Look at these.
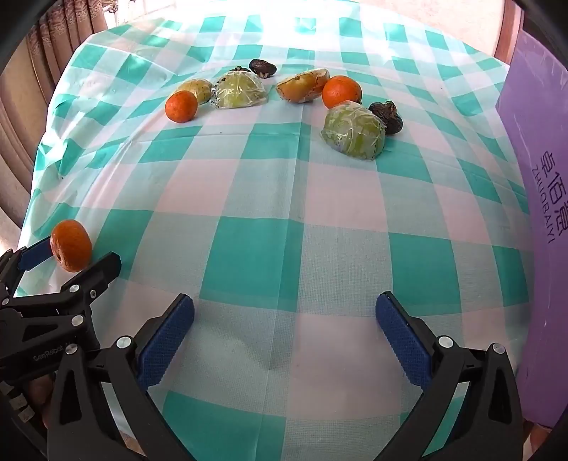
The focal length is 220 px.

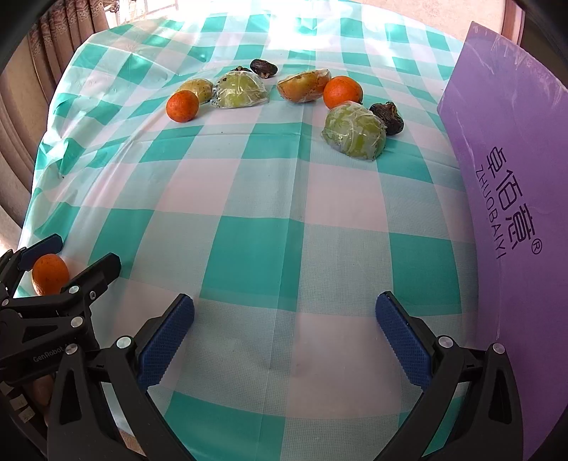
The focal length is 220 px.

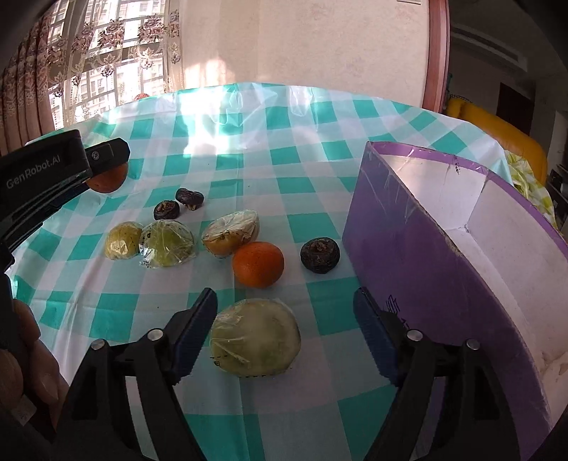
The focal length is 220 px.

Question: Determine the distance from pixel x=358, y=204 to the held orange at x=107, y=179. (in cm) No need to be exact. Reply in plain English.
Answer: About 21 centimetres apart.

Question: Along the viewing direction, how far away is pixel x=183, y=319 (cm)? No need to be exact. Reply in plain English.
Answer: I'd estimate 8 centimetres.

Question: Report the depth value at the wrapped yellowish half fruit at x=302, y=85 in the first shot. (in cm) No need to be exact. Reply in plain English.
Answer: Estimated at 18 centimetres.

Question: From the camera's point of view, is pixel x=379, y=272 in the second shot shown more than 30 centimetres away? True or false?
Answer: False.

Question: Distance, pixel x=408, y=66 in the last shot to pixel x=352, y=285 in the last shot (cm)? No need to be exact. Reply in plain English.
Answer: Straight line: 76 centimetres.

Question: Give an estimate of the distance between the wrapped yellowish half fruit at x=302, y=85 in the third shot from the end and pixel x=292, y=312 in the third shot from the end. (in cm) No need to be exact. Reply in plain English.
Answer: That's roughly 20 centimetres.

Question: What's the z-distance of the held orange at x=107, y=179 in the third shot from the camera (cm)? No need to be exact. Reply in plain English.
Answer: I'd say 11 centimetres.

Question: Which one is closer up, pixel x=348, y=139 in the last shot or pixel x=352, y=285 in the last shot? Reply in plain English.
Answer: It looks like pixel x=352, y=285 in the last shot is nearer.

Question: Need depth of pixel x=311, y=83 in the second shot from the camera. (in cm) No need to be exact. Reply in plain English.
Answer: 18 centimetres from the camera.

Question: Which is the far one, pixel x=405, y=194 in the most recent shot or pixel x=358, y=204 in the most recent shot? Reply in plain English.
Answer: Pixel x=358, y=204 in the most recent shot is the farther one.

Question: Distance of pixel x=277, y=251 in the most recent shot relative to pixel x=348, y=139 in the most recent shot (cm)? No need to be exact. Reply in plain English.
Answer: Best guess: 38 centimetres.

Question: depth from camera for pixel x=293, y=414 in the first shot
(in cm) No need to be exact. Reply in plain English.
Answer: I'd estimate 8 centimetres.

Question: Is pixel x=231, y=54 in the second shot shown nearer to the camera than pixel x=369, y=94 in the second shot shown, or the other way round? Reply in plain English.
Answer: Pixel x=369, y=94 in the second shot shown is the nearer one.

